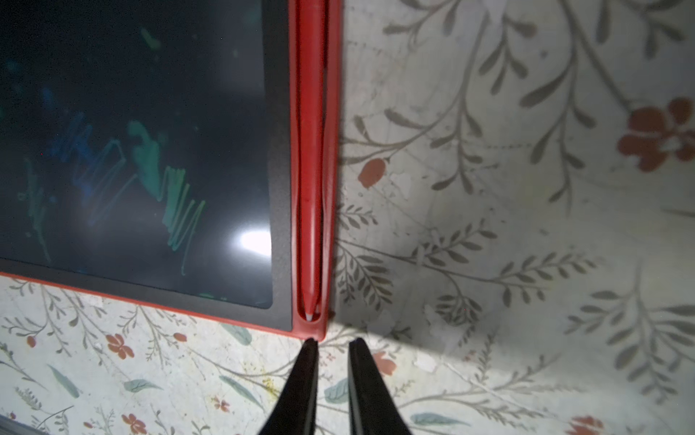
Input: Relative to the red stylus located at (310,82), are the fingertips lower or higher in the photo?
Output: Lower.
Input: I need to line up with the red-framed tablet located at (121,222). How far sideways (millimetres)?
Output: Left: 99 millimetres.
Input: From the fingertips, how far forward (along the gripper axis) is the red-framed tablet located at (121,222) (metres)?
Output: Roughly 0.034 metres.
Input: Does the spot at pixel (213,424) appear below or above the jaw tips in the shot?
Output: Below.
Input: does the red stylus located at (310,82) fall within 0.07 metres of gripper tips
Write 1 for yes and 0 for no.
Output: 0
